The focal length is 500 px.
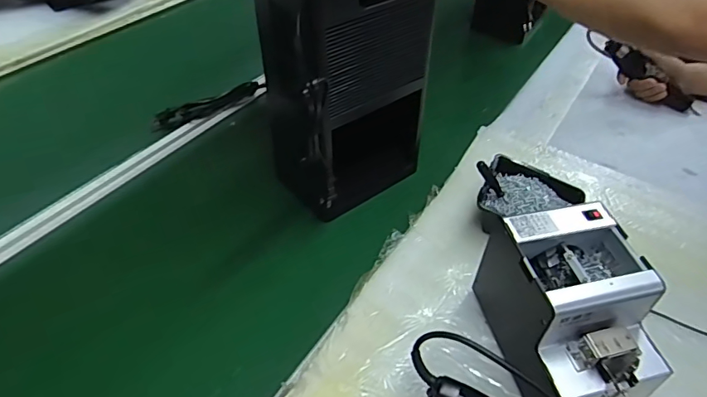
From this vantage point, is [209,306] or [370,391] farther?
[209,306]

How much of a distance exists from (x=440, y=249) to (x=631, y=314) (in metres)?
0.254

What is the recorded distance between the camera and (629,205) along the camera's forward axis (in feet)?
2.470

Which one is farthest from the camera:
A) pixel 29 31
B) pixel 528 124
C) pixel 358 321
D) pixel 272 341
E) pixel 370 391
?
pixel 29 31

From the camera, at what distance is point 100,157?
45.09 inches

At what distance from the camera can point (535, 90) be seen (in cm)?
103.9

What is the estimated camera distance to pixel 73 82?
3.589ft

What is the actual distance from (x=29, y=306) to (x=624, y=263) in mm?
750

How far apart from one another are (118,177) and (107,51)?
0.477 m

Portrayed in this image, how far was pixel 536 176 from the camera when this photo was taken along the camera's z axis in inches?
28.12

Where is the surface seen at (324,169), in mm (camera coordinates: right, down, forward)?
(-35, -36, 625)

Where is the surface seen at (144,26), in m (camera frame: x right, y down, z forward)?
(-0.491, -0.406, 1.210)

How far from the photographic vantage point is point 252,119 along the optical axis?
0.921 m

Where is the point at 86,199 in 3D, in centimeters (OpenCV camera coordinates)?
(-38.8, 0.1, 75.7)

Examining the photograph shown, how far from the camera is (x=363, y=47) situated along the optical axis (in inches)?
23.46

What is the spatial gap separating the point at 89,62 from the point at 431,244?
2.838 feet

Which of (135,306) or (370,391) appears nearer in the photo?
(370,391)

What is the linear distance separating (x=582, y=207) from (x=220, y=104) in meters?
0.659

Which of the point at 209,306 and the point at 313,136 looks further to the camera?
the point at 209,306

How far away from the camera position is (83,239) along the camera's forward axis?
0.746 m

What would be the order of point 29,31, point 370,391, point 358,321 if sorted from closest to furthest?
point 370,391, point 358,321, point 29,31

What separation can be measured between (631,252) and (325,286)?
411mm

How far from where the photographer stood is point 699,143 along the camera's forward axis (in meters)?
0.856
